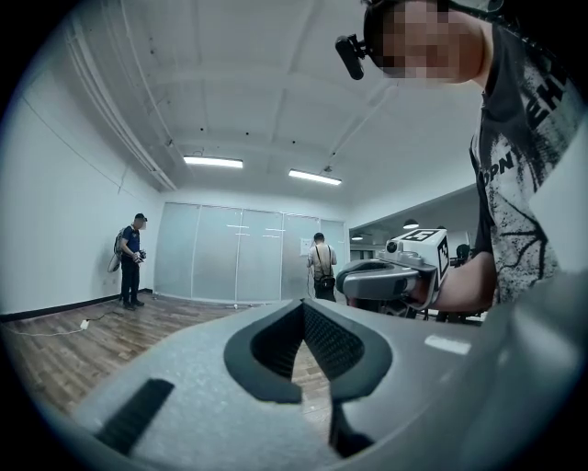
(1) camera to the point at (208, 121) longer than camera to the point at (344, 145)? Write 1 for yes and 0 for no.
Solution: 0
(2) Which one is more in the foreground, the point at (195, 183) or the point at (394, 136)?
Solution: the point at (394, 136)
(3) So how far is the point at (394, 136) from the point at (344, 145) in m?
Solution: 1.09 m
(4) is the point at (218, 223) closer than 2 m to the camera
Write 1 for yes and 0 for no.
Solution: 0
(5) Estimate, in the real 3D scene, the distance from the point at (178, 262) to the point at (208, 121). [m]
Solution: 2.99 m
